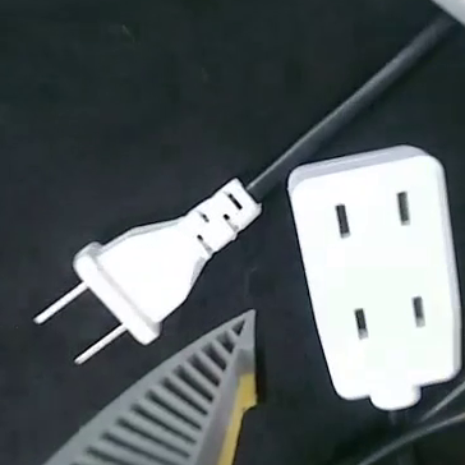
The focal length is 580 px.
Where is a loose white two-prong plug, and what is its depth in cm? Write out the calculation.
Pixel: (142, 276)
Edges: (117, 237), (186, 295)
Size in the image = sqrt((186 - 117)^2 + (295 - 237)^2) = 90 px
True size ≈ 2.0 cm
Distance from the camera = focal length * true size / size in the image = 580 * 2.0 / 90 = 12.9 cm
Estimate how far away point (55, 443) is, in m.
0.149
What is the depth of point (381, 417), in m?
0.145
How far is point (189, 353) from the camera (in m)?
0.109
